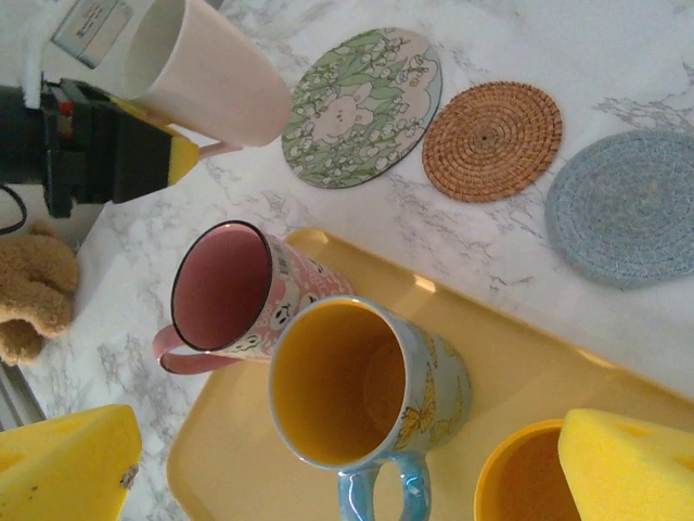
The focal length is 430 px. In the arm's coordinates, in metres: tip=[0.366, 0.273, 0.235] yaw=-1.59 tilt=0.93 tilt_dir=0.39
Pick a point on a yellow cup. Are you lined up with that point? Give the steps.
Yellow cup: at (522, 482)
Spot straight below the gripper: (511, 437)
Gap right in the picture ≈ 0.004 m
Gap up in the picture ≈ -0.025 m
Picture right, in the arm's axes = (cos(yaw), sin(yaw)) = (cos(-1.59), sin(-1.59)) = (-0.019, -1.000)
Picture up, in the arm's axes = (-sin(yaw), cos(yaw)) = (1.000, -0.019)
Move = gap right × picture right + gap up × picture up = 0.004 × (-0.019, -1.000) + (-0.025) × (1.000, -0.019) = (-0.025, -0.004) m
Goal = tip + move = (0.366, 0.273) + (-0.025, -0.004) = (0.341, 0.269) m
Distance to move = √((-0.025)² + (-0.004)²) = 0.025 m
Lined up (within 0.02 m)? 0.025 ≥ 0.02, so no
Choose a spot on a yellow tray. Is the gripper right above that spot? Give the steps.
Yellow tray: at (232, 471)
Spot straight below the gripper: (511, 437)
Gap right in the picture ≈ -0.232 m
Gap up in the picture ≈ -0.027 m
Picture right, in the arm's axes = (cos(yaw), sin(yaw)) = (cos(-1.59), sin(-1.59)) = (-0.019, -1.000)
Picture up, in the arm's axes = (-sin(yaw), cos(yaw)) = (1.000, -0.019)
Move = gap right × picture right + gap up × picture up = -0.232 × (-0.019, -1.000) + (-0.027) × (1.000, -0.019) = (-0.023, 0.233) m
Goal = tip + move = (0.366, 0.273) + (-0.023, 0.233) = (0.343, 0.506) m
Distance to move = √((-0.023)² + 0.233²) = 0.234 m
Lined up (within 0.02 m)? 0.234 ≥ 0.02, so no
